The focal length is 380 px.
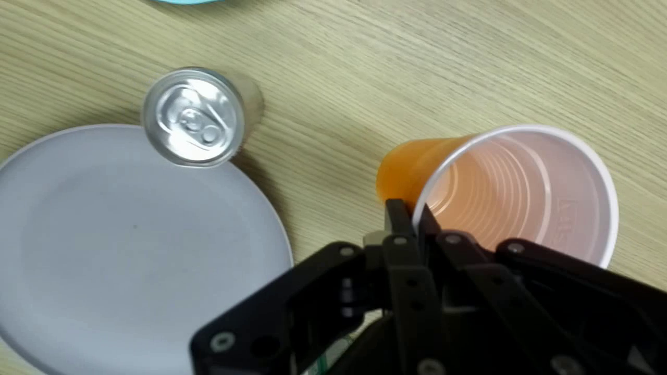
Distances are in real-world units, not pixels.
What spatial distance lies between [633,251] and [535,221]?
28.1cm

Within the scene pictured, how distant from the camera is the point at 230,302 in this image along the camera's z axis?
1.166 ft

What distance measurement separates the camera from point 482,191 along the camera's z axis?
9.24 inches

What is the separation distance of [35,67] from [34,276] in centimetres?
17.6

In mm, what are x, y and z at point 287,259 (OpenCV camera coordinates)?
(-44, 68, 338)

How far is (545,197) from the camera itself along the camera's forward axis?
0.192 m

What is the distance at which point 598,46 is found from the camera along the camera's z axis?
32.4 centimetres

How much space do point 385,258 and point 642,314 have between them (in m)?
0.064

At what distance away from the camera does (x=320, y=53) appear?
30.2 cm

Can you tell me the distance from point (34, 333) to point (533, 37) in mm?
503

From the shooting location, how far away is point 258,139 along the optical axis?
318 millimetres

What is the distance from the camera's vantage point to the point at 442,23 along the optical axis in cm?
30.5

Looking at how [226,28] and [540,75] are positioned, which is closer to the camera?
[226,28]

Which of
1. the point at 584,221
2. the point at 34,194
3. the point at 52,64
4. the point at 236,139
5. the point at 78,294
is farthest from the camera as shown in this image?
the point at 78,294

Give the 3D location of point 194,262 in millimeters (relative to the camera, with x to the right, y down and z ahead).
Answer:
(-128, 71, 340)

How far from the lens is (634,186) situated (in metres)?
0.368

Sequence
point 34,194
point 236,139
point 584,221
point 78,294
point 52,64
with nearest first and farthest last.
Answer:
point 584,221 < point 236,139 < point 52,64 < point 34,194 < point 78,294

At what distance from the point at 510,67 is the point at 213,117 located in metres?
0.250

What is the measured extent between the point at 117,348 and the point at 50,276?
3.53 inches

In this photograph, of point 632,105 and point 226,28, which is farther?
point 632,105

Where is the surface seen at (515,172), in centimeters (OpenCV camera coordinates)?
(9.7, -0.6, 20.7)

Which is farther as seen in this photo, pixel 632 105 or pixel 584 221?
pixel 632 105

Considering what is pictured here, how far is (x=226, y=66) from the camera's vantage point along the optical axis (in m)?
0.299
